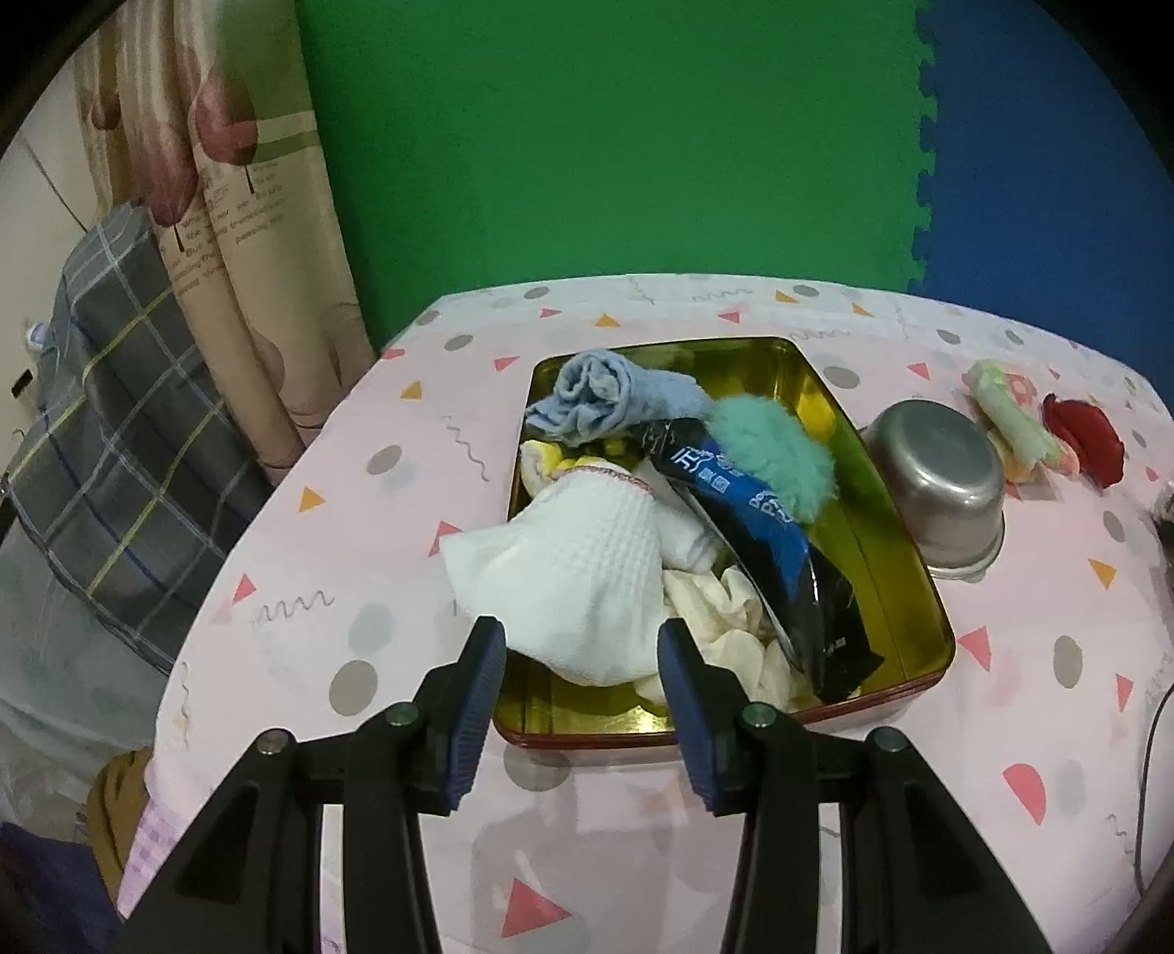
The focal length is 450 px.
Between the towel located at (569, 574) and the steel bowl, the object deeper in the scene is the steel bowl.
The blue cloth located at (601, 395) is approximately 40 mm in width.
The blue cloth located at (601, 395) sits 205 mm from the camera.
